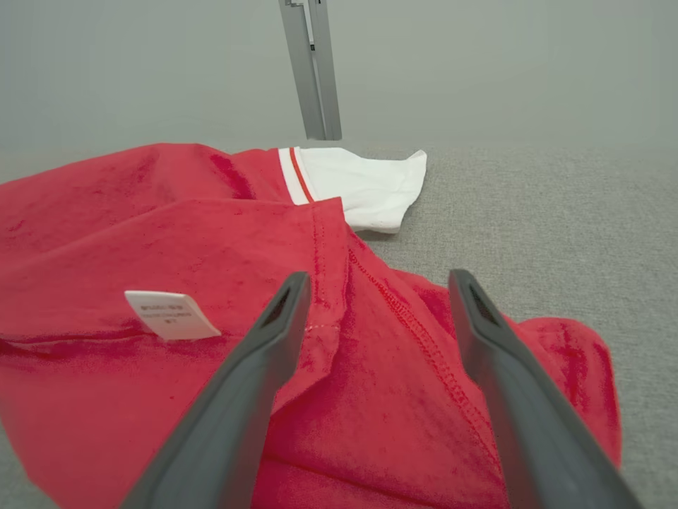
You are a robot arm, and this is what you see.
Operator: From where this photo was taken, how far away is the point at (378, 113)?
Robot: The camera is 66.6 cm from the point at (378, 113).
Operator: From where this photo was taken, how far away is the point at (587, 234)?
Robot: The camera is 21.7 cm from the point at (587, 234).
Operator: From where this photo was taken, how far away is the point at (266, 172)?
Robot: The camera is 26.5 cm from the point at (266, 172).
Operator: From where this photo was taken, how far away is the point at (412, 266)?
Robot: The camera is 21.1 cm from the point at (412, 266).
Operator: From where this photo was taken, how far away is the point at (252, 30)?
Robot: The camera is 62.4 cm from the point at (252, 30).
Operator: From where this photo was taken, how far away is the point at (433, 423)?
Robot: The camera is 12.7 cm from the point at (433, 423).
